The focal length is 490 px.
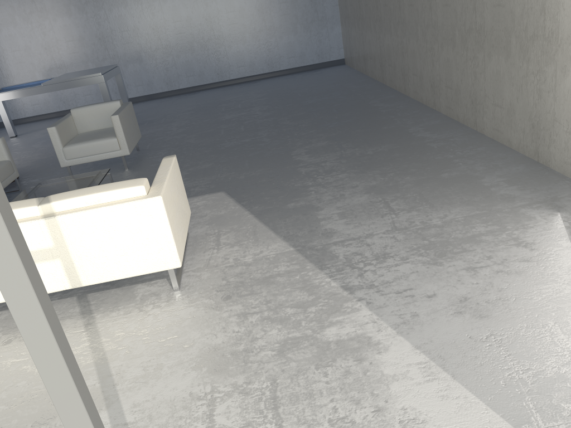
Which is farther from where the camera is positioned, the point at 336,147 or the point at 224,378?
the point at 336,147

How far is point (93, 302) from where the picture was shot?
289cm

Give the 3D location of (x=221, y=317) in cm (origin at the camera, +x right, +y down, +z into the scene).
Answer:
(-33, 53, 254)

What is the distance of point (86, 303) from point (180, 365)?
0.96 metres

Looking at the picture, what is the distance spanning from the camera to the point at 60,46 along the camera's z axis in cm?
912

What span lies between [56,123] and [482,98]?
4.27 meters

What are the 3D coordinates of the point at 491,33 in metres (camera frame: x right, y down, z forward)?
(1.68, -1.47, 4.02)

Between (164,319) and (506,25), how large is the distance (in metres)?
3.28

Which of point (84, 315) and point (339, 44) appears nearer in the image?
point (84, 315)

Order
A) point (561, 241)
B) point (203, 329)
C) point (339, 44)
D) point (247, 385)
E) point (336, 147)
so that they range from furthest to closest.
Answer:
point (339, 44) → point (336, 147) → point (561, 241) → point (203, 329) → point (247, 385)

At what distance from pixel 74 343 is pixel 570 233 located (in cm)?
272

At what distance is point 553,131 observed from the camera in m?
3.45

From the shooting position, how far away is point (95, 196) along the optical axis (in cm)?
263

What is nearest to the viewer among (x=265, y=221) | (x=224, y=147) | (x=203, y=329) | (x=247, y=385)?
(x=247, y=385)

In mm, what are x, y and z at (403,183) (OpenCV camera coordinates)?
(898, -236, 3766)

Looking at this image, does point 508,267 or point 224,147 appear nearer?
point 508,267

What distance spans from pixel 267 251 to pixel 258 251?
6 centimetres

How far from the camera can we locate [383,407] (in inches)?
72.3

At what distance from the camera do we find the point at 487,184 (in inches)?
137

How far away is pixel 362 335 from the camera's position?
223 cm

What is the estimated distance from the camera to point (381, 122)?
5423 millimetres

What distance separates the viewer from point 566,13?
308 centimetres

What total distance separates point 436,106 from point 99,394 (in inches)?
181
